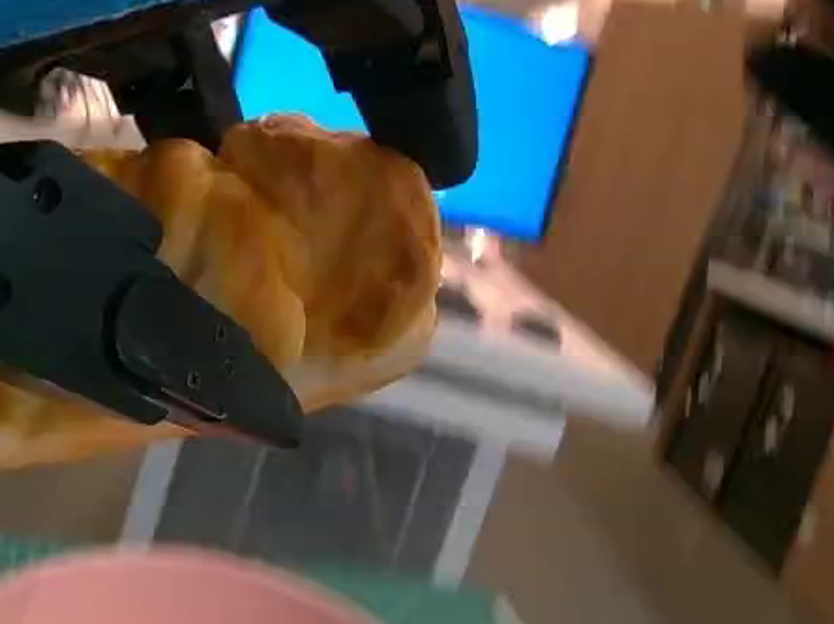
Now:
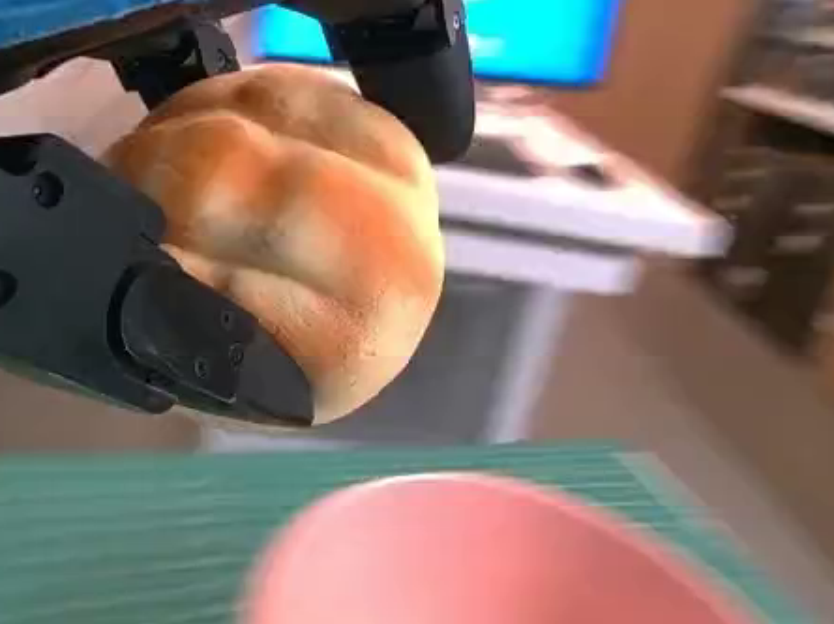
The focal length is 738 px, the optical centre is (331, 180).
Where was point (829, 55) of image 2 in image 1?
[793, 247]
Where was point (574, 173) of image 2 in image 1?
[516, 325]
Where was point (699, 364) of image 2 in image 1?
[656, 558]
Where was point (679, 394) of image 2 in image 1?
[631, 589]
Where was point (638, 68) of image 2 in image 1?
[609, 243]
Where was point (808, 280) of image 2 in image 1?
[772, 477]
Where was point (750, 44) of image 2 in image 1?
[718, 230]
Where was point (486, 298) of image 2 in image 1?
[418, 448]
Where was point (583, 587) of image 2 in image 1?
out of view
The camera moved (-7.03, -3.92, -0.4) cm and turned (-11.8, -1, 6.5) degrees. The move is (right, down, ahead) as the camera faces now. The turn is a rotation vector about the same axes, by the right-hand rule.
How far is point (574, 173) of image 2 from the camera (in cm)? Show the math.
Match in image 1: (516, 325)
Lens distortion: small
With the camera's turn undone = (516, 325) rotated by (11.8, 1, -6.5) degrees = (533, 150)
Shift in x = 533 − 574 = -41 px
Pixels from centre = 533 − 331 = 202 px
Depth = (focal length × move right − pixels from centre × move ahead) / shift = (738 × (-7.03) − 202 × (-0.4)) / (-41) = (-5188.14 − (-80.8)) / (-41) = -5107.34 / (-41) = 124.6 cm
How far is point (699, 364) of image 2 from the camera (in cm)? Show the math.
Match in image 1: (656, 558)
Lens distortion: small
With the camera's turn undone = (656, 558) rotated by (11.8, 1, -6.5) degrees = (677, 349)
Shift in x = 677 − 699 = -22 px
Pixels from centre = 677 − 331 = 346 px
Depth = (focal length × move right − pixels from centre × move ahead) / shift = (738 × (-7.03) − 346 × (-0.4)) / (-22) = (-5188.14 − (-138.4)) / (-22) = -5049.74 / (-22) = 229.5 cm
